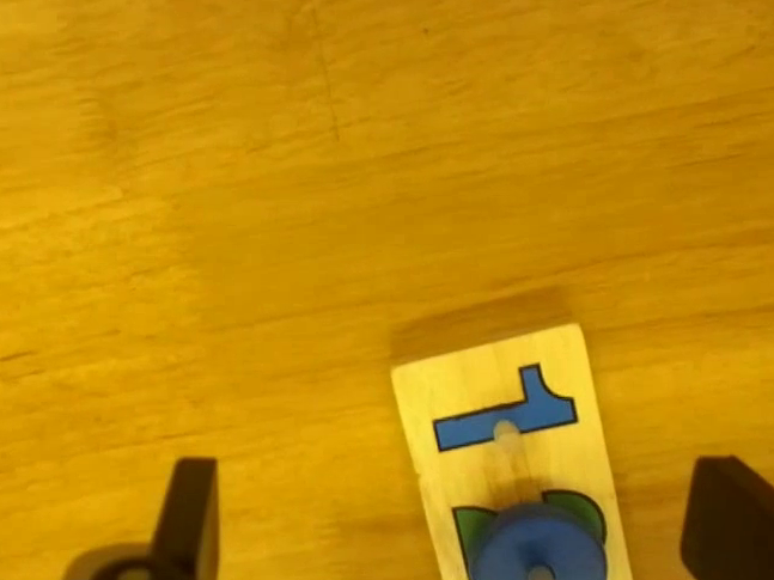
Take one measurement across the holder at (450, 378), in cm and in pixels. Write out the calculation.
Actual size ≈ 5.4 cm
Edges: (427, 525), (614, 488)
Apparent size = √((614 − 427)² + (525 − 488)²) = 191 px
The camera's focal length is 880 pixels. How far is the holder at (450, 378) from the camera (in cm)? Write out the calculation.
Distance from the camera = focal length × actual size ÷ apparent size = 880 × 5.4 ÷ 191 = 24.9 cm
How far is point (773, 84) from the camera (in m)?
0.22
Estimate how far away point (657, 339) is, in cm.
24.3
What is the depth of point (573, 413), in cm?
24.4
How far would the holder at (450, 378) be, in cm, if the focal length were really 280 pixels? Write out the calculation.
Distance from the camera = focal length × actual size ÷ apparent size = 280 × 5.4 ÷ 191 = 7.9 cm
